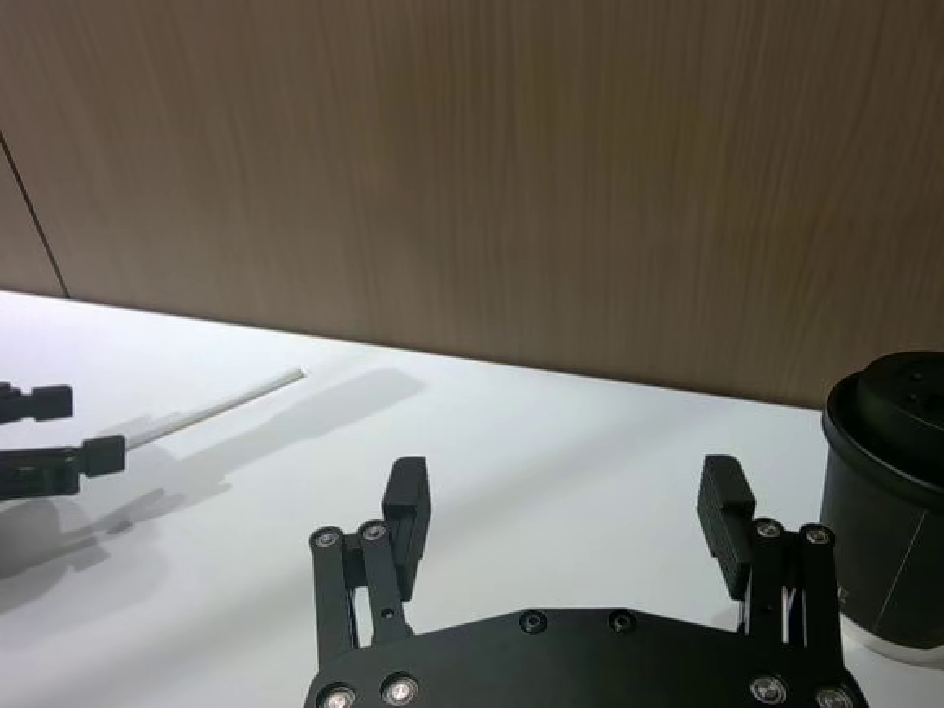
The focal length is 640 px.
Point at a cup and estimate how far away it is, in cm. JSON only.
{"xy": [943, 490], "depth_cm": 19.9}
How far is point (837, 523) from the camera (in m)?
0.24
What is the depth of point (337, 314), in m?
0.50
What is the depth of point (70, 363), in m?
0.50
